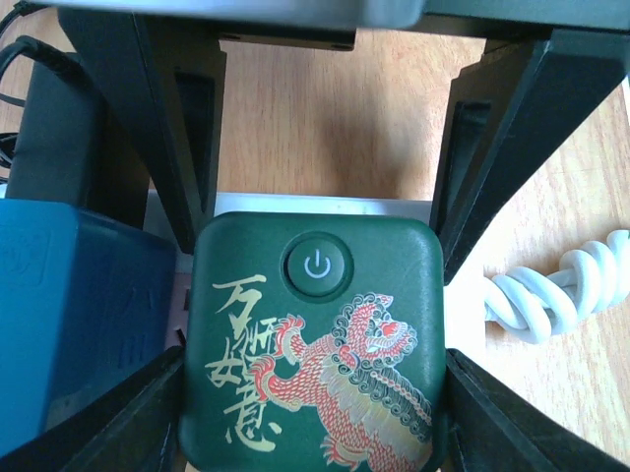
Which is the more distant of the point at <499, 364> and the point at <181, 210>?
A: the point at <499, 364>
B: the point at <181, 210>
A
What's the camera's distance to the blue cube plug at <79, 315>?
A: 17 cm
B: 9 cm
B
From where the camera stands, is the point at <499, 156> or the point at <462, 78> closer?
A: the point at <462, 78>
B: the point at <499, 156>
B
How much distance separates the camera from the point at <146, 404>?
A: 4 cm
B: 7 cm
B
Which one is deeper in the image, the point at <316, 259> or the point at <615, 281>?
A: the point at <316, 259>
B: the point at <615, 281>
B
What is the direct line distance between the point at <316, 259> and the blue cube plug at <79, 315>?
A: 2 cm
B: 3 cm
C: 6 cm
C
